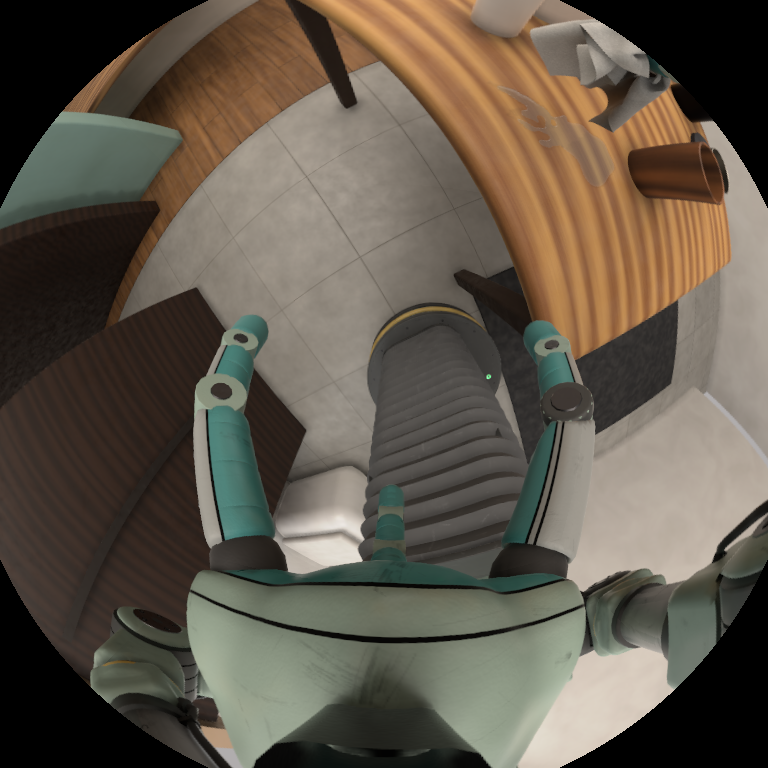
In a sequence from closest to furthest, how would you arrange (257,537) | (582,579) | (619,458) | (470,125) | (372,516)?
1. (257,537)
2. (470,125)
3. (372,516)
4. (582,579)
5. (619,458)

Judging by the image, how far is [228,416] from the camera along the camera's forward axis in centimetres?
6.2

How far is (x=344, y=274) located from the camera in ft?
3.344

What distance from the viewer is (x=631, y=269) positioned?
24.4cm

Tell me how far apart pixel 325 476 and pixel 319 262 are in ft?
4.103

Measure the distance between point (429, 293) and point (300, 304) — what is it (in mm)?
586

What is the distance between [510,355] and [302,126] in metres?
1.462

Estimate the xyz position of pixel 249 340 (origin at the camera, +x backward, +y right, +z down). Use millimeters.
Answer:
(-95, -56, -18)

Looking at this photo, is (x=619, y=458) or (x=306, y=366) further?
(x=619, y=458)

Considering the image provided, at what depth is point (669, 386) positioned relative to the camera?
116.6 cm

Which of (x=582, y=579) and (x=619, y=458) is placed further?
(x=619, y=458)

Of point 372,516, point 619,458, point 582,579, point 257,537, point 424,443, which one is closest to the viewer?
point 257,537

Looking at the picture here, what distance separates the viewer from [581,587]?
90.0 centimetres

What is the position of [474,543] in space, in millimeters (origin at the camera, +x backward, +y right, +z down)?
(-243, 105, 186)

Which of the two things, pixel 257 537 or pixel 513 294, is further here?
pixel 513 294

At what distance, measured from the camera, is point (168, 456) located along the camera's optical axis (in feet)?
2.055

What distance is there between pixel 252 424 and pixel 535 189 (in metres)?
1.300

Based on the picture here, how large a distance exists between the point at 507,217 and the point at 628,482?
7.165ft

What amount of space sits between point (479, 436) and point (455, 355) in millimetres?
294

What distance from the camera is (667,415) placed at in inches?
48.68

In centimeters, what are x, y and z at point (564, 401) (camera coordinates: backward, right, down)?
(-6.3, 5.4, 0.5)

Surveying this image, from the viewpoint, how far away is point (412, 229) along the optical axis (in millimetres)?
905

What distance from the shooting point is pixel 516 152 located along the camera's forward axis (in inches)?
7.66
